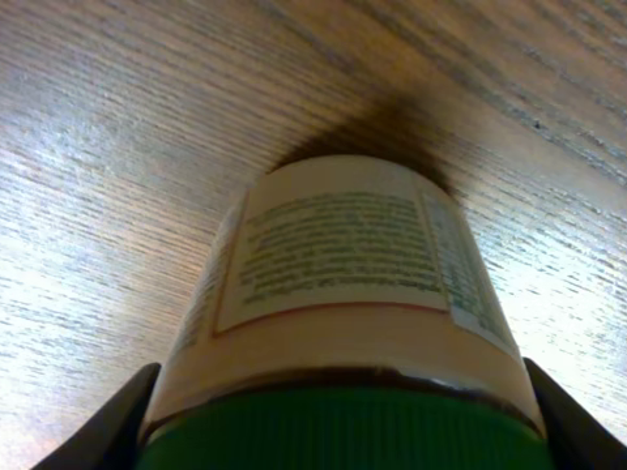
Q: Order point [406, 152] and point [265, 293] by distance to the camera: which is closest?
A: point [265, 293]
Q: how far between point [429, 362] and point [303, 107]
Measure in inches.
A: 2.4
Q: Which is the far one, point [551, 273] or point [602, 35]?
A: point [551, 273]
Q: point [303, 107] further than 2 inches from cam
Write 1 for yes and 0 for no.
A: 1
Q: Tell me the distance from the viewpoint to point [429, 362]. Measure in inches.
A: 2.4
